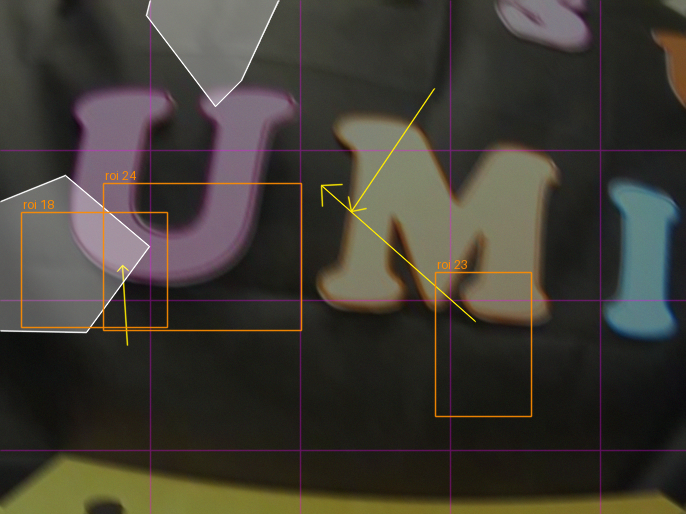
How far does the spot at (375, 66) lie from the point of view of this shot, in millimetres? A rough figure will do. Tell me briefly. Somewhere near 660 millimetres.
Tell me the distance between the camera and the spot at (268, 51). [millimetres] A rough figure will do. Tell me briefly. Close to 648 millimetres.
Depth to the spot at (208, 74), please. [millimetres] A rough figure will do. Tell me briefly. It's roughly 640 millimetres from the lens.
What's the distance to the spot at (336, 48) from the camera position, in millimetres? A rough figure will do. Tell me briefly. Its depth is about 657 millimetres.
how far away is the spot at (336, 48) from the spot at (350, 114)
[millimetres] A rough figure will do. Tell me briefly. About 127 millimetres apart.
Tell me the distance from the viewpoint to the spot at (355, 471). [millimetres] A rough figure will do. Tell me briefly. 668 millimetres.
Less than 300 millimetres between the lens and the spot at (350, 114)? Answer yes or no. No.
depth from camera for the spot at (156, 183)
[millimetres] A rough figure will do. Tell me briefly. The spot at (156, 183) sits about 635 millimetres away.
